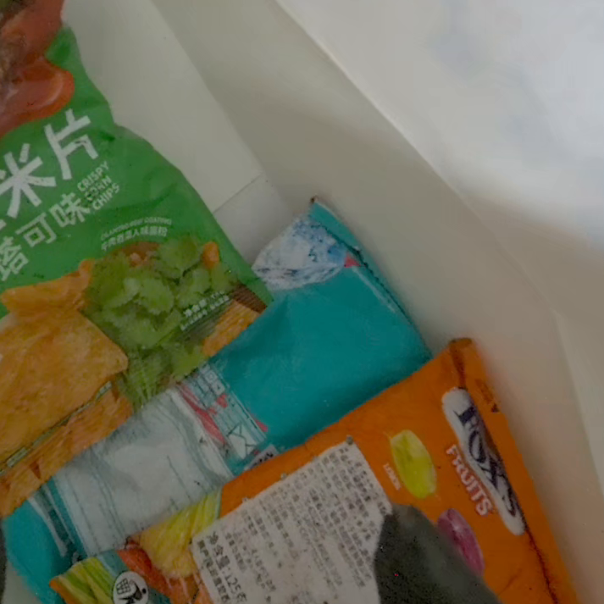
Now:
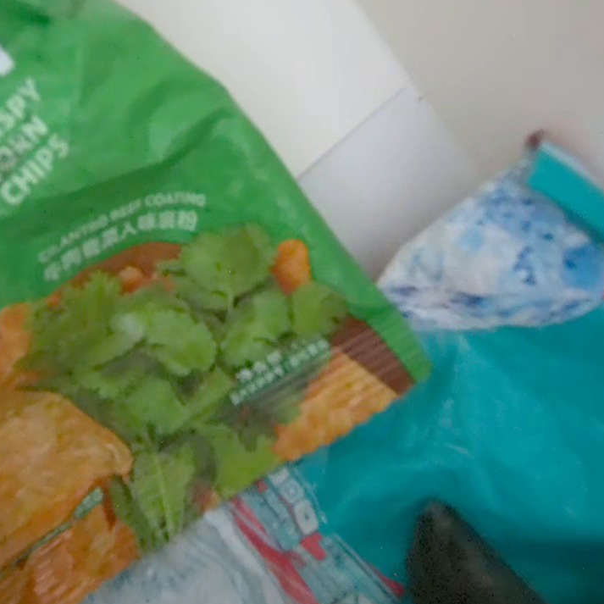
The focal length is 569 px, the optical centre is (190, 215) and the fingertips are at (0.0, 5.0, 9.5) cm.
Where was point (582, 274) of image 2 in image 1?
[335, 256]
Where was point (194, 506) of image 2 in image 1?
[161, 386]
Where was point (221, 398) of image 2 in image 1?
[175, 327]
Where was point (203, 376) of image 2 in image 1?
[167, 314]
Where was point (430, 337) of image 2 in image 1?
[276, 293]
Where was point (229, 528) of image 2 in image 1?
[177, 397]
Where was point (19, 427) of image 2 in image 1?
[73, 339]
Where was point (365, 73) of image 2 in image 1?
[243, 167]
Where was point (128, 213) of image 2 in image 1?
[137, 224]
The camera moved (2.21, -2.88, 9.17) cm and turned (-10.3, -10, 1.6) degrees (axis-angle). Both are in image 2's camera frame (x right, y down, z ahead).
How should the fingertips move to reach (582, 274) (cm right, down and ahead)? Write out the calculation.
Match in image 1: (335, 256)
Lens distortion: small
Without the rotation = (335, 256) rotated by (10.3, 10, -1.6) degrees = (448, 147)
Shift in x = 448 - 582 = -134 px
Pixels from centre = 448 - 190 = 258 px
Depth = (focal length * move right - pixels from centre * move ahead) / shift = (569 * 2.21 - 258 * 9.17) / (-134) = (1257.49 - 2365.86) / (-134) = -1108.37 / (-134) = 8.3 cm
Right of the camera = (x - centre x) * depth / focal length = (582 - 190) * 8.3 / 569 = 5.7 cm
Down from the camera = (y - centre y) * depth / focal length = (274 - 215) * 8.3 / 569 = 0.9 cm
Offset = (right, down, depth) - fingertips = (5.7, 0.9, 8.3) - (0.0, 5.0, 9.5) = (5.7, -4.1, -1.2) cm
Would the fingertips close on that exact spot? no
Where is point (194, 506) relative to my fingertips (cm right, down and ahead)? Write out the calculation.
Match in image 1: (161, 386)
Lens distortion: small
Without the rotation = (161, 386) rotated by (10.3, 10, -1.6) degrees = (263, 279)
Shift in y = 279 - 506 = -227 px
Pixels from centre = 279 - 215 = 64 px
Depth = (focal length * move down - pixels from centre * move ahead) / shift = (569 * (-2.88) - 64 * 9.17) / (-227) = (-1638.72 - 586.88) / (-227) = -2225.6 / (-227) = 9.8 cm
Right of the camera ~ 0.1 cm
Down from the camera ~ 4.7 cm
Offset = (right, down, depth) - fingertips = (0.1, 4.7, 9.8) - (0.0, 5.0, 9.5) = (0.1, -0.3, 0.3) cm
Would the fingertips close on that exact spot? yes
